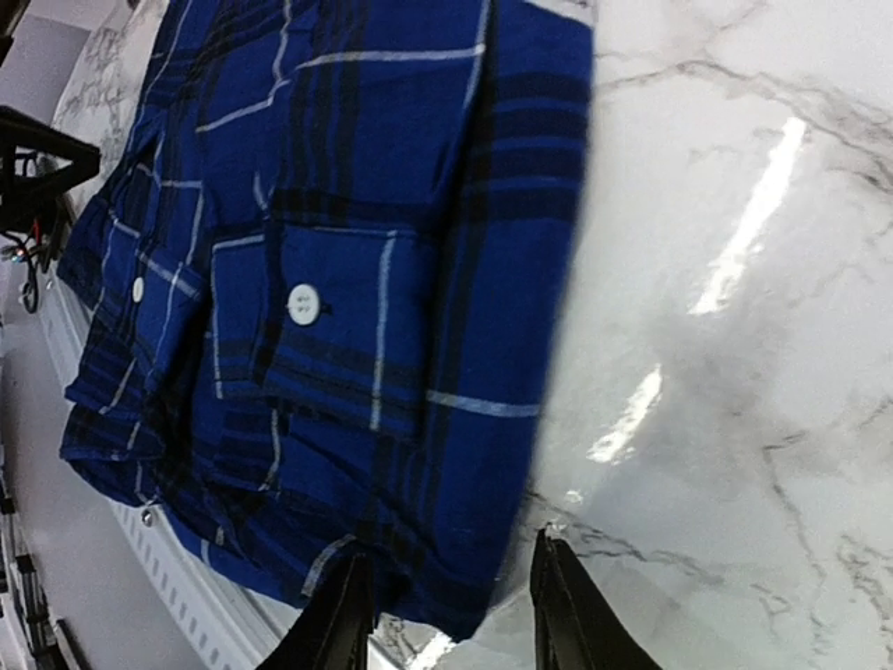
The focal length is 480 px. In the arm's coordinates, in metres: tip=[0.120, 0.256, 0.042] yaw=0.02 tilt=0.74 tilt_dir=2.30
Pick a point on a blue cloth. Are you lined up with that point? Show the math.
Blue cloth: at (380, 154)
Going straight down, the gripper lands at: (469, 554)
Error right in the image ~ -0.025 m
Error up in the image ~ 0.103 m
Image right, in the arm's axes = (cos(yaw), sin(yaw)) = (cos(0.02), sin(0.02)) = (1.000, 0.020)
Image up, in the arm's axes = (-sin(yaw), cos(yaw)) = (-0.020, 1.000)
Move = error right * image right + error up * image up = -0.025 * (1.000, 0.020) + 0.103 * (-0.020, 1.000) = (-0.027, 0.102) m
New position = tip + move = (0.120, 0.256) + (-0.027, 0.102) = (0.093, 0.358) m
Length of the move = sqrt((-0.027)**2 + 0.102**2) = 0.106 m
Lined up (within 0.02 m)? 0.106 >= 0.02, so no
